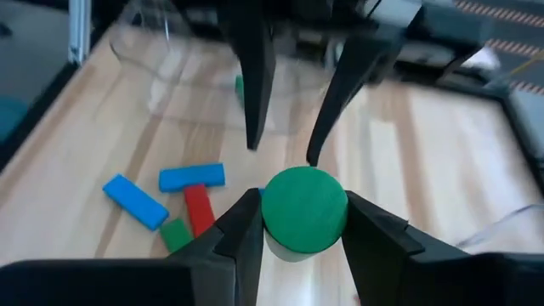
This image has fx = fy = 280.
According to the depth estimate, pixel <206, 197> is 0.317 m from the camera.
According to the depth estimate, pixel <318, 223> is 0.089 m from the camera.
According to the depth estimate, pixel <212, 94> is 0.417 m from the camera.
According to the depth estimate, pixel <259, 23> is 0.151 m from the camera.
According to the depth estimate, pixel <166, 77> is 0.421 m from the camera.
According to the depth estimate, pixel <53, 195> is 0.302 m from the camera.
